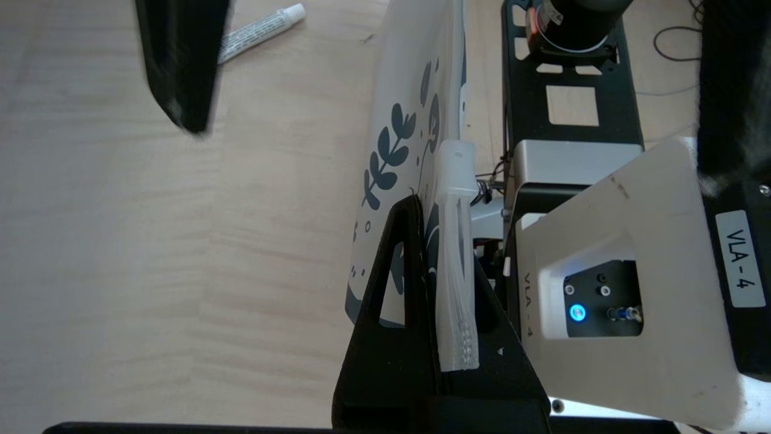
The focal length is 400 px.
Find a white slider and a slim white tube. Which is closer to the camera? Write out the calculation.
White slider: at (456, 172), depth ~ 8.3 cm
Slim white tube: at (258, 33), depth ~ 26.6 cm
Comparison: 8.3 < 26.6
Closer: white slider
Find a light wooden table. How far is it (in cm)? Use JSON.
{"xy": [120, 240], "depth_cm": 22.5}
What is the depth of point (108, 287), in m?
0.217
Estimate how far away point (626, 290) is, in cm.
41.5
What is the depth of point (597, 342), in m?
0.259
